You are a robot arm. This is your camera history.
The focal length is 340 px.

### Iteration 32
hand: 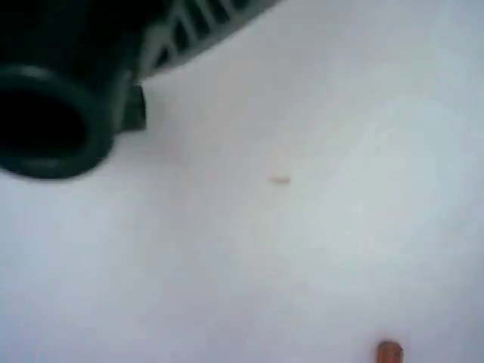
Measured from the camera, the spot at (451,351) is 239 millimetres away.

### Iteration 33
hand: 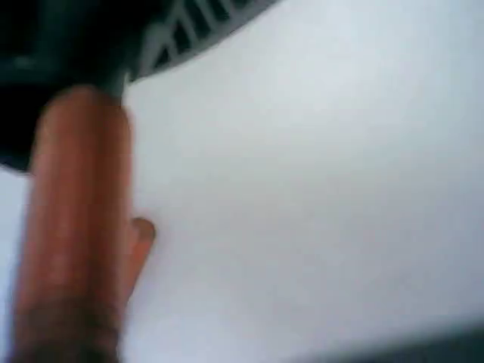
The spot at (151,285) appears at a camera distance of 209 millimetres.
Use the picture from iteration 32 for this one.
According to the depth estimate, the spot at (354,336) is 238 millimetres from the camera.
